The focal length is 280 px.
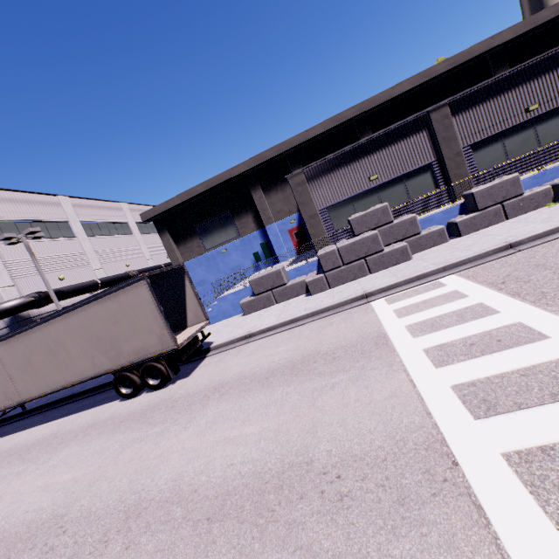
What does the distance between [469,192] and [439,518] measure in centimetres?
1396

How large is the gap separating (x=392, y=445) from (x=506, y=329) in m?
3.46

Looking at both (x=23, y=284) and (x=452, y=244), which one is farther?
(x=23, y=284)

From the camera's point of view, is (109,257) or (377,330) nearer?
(377,330)

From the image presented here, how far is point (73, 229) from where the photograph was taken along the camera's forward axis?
26156mm

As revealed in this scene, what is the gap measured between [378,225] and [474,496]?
12.1m

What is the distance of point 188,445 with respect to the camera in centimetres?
593

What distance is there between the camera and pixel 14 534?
5.40 metres

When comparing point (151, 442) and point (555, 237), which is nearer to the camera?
point (151, 442)

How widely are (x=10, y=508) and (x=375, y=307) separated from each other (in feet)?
35.2

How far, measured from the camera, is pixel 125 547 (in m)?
4.05

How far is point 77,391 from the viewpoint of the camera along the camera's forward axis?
14.0 meters

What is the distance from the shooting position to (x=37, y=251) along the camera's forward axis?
22.4 meters

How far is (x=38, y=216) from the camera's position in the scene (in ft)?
77.2

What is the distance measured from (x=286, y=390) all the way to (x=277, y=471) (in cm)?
224

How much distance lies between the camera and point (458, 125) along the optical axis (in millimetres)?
14602

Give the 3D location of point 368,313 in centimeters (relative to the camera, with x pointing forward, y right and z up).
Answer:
(923, 293, -111)

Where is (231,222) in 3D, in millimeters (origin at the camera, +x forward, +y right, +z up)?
(26219, -4465, 5367)

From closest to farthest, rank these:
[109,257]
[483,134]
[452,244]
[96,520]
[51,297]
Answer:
[96,520], [452,244], [483,134], [51,297], [109,257]

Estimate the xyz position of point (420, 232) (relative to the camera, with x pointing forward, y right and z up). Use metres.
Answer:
(13.40, 6.76, 2.24)

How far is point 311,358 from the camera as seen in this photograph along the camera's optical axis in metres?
7.63

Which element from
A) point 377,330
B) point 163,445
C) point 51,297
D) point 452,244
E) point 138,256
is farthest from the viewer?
point 138,256

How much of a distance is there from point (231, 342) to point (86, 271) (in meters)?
21.5
